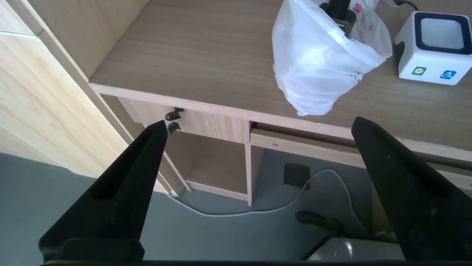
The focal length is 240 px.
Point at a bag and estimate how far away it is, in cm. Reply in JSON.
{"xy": [324, 55], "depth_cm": 27.8}
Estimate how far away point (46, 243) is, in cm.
6.5
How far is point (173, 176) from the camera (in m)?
0.874
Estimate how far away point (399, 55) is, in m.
0.407
